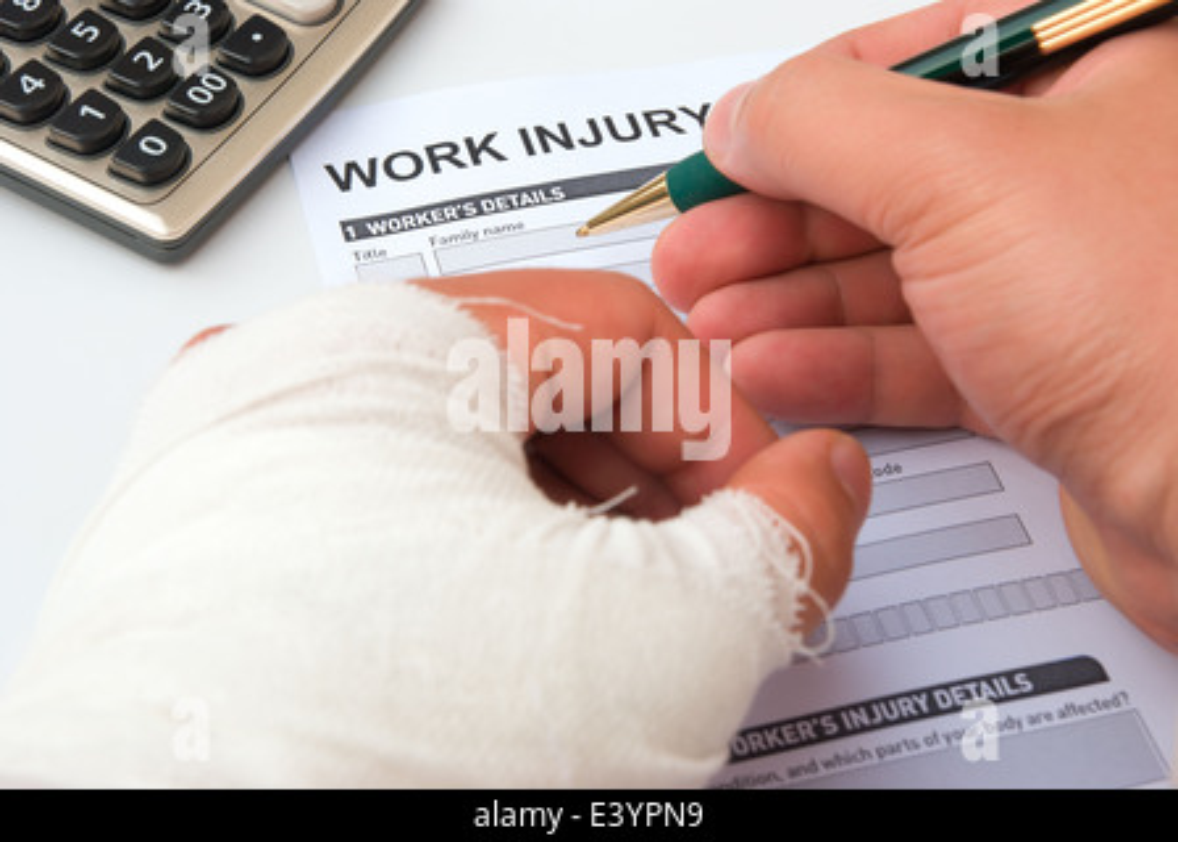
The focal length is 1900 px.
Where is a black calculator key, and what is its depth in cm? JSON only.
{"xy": [151, 156], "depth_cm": 29.1}
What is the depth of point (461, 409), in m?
0.237
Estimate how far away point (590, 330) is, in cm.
25.5
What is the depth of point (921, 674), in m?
0.258
